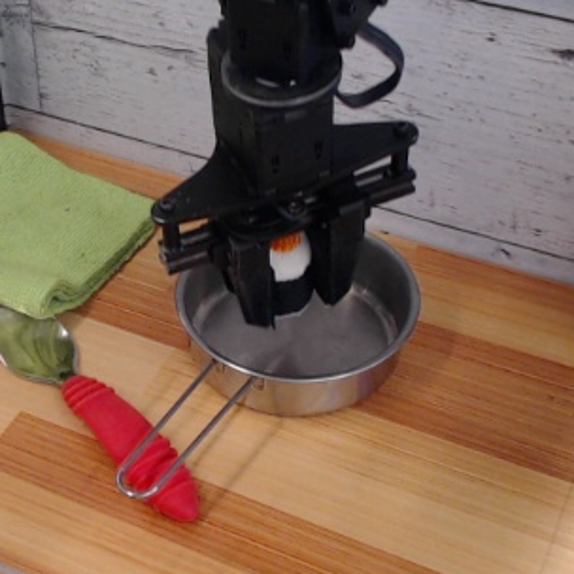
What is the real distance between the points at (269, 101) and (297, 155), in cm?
3.3
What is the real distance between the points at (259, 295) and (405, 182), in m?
0.069
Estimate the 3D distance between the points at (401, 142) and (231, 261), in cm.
7.5
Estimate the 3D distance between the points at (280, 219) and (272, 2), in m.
0.095
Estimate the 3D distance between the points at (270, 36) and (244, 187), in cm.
6.4
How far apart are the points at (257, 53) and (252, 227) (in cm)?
7.4
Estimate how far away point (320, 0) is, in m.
0.351
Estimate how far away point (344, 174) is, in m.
0.412
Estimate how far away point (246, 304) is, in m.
0.439
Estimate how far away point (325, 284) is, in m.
0.460
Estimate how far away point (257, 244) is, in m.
0.415
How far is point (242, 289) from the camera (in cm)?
43.1
